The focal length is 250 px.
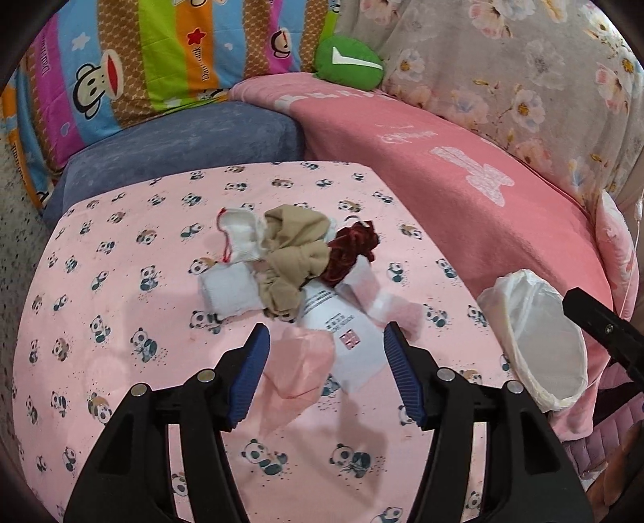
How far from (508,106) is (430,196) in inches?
28.63

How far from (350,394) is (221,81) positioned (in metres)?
1.045

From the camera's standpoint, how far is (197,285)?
0.238 meters

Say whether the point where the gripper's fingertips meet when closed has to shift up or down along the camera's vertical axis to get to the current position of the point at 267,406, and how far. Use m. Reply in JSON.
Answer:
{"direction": "down", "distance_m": 0.084}

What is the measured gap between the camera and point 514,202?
1.453 ft

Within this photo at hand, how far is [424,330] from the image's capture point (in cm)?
24.8

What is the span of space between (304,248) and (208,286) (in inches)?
3.63

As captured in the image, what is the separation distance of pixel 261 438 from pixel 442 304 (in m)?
0.241

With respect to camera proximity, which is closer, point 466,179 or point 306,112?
point 466,179

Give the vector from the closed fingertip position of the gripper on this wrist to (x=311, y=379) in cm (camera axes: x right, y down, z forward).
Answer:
(-1.2, 5.5, 4.7)

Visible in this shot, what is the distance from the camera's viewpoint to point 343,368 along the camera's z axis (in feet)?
0.684

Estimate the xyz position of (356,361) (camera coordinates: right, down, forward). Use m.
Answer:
(0.025, 0.089, 0.212)

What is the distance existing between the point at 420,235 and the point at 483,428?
10.94 inches

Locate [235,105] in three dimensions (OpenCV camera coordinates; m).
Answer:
(-0.335, -0.572, 0.718)

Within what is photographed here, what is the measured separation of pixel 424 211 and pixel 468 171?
0.152m

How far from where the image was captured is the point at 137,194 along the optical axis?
1.057ft

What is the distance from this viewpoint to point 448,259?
0.494 metres

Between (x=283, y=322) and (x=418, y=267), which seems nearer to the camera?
(x=283, y=322)

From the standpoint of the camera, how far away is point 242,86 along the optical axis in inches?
29.32

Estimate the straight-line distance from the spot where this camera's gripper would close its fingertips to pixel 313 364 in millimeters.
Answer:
66

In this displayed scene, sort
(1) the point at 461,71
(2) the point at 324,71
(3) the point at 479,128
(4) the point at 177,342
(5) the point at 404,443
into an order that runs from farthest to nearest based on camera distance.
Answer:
(2) the point at 324,71
(3) the point at 479,128
(1) the point at 461,71
(4) the point at 177,342
(5) the point at 404,443

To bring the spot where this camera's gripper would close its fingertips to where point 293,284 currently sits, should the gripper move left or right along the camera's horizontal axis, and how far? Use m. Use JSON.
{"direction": "left", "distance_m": 0.031}

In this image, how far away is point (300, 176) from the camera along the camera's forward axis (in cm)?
40.8

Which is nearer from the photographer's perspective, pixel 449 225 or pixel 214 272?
pixel 214 272

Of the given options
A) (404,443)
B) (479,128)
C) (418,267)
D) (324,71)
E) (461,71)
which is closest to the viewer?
(404,443)

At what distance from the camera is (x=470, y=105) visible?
0.767m

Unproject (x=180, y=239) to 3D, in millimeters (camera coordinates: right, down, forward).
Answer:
(-186, -31, 274)
